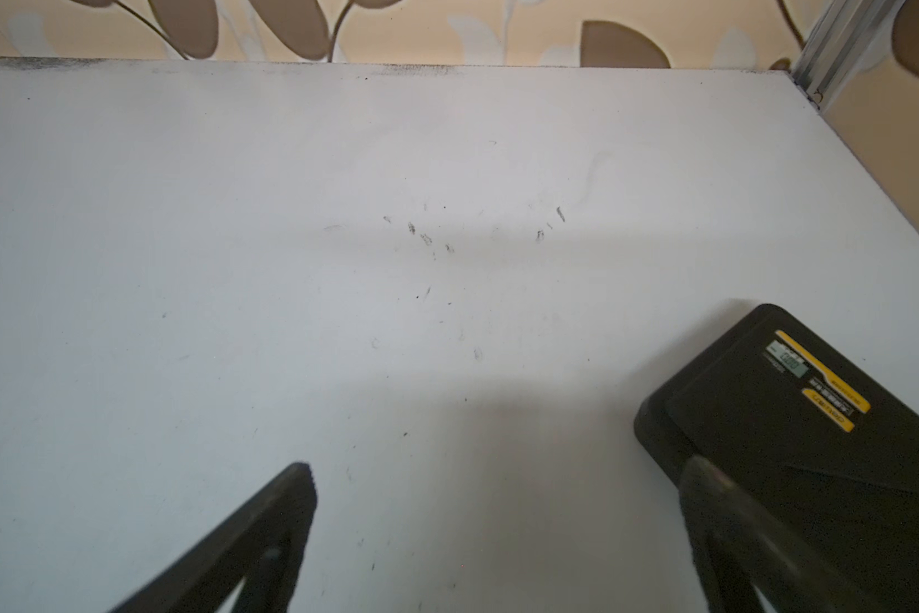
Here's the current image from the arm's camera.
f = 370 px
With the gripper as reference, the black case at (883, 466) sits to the right.
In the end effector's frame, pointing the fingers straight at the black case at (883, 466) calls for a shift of 149 millimeters to the right and 37 millimeters down.
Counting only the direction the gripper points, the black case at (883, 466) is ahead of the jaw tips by 35 millimeters.
